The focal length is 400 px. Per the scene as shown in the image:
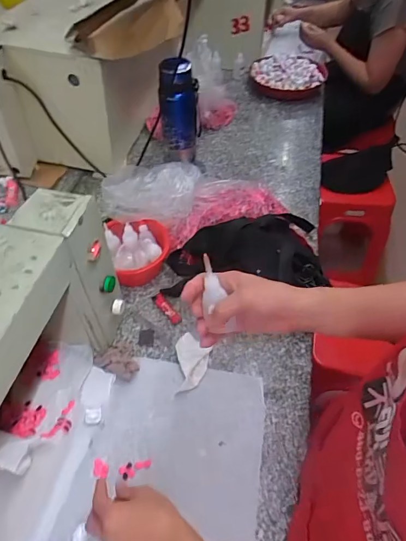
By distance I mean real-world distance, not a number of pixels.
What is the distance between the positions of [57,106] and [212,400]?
2.404 ft

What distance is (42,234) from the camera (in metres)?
0.484

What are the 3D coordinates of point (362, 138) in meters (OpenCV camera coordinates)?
(0.622, -0.515, 1.550)

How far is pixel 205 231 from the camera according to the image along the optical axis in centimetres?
75.9

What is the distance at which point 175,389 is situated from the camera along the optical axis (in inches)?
25.82

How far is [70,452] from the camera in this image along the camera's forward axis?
1.934 ft

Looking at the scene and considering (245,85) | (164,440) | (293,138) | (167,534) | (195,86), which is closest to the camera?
(167,534)

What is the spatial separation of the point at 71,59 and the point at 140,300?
1.672 feet

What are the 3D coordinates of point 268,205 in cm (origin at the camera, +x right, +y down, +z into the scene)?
(14.5, -14.5, 88.2)

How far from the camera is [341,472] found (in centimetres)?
38.8

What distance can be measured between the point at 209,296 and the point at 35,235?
22.8 centimetres

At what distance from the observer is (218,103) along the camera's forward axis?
3.785ft

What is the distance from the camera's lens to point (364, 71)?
4.418 ft

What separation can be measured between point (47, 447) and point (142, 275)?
12.76 inches

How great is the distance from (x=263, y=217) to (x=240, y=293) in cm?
46.6

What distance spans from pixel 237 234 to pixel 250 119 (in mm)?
584

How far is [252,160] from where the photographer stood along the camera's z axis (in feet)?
3.475

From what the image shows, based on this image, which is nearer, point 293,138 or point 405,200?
point 293,138

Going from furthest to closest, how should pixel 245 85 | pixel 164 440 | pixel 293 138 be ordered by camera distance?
1. pixel 245 85
2. pixel 293 138
3. pixel 164 440

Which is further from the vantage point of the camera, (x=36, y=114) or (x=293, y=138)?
(x=293, y=138)

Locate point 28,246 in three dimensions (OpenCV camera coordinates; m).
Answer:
(-0.208, -0.029, 0.471)

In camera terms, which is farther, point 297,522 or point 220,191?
point 220,191

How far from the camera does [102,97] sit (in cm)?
89.2
